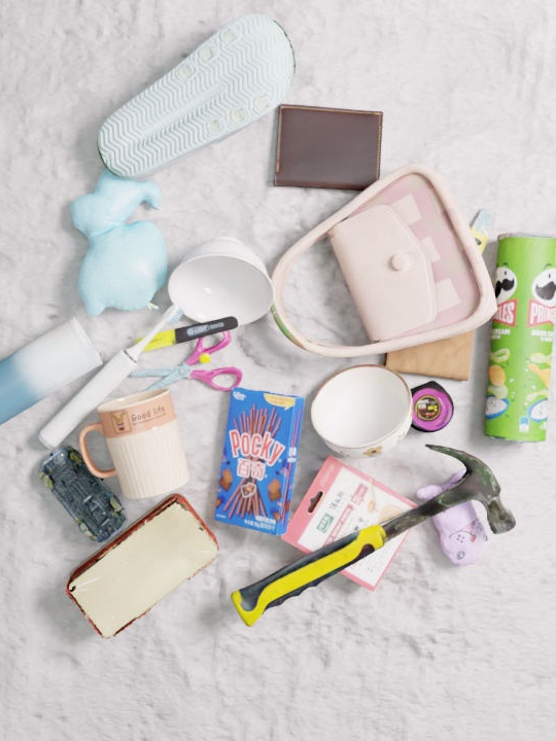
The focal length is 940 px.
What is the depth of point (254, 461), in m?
1.06
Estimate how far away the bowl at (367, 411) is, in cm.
106.7
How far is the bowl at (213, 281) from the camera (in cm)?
105.9
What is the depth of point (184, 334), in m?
1.07
